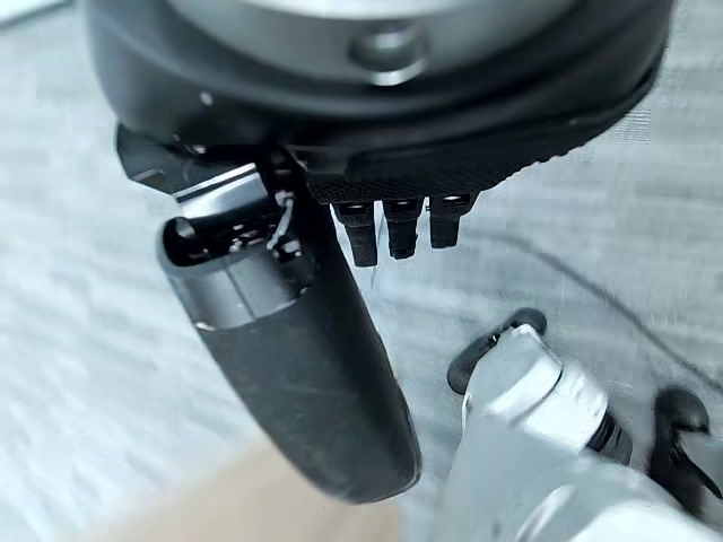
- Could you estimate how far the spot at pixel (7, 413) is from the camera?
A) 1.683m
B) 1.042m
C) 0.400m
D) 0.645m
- B)
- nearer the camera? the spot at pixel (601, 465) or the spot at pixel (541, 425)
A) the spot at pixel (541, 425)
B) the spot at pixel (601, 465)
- B)
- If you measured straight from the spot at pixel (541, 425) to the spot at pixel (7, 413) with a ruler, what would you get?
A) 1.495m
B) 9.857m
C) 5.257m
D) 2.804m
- A)
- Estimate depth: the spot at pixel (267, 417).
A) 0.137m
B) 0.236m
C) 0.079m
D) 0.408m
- C)
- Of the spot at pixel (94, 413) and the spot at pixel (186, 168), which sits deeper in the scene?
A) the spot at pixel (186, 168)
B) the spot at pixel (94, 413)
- B)
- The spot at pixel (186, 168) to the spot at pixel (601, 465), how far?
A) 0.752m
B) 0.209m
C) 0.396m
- B)
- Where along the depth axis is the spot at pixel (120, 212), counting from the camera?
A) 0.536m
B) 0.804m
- B)
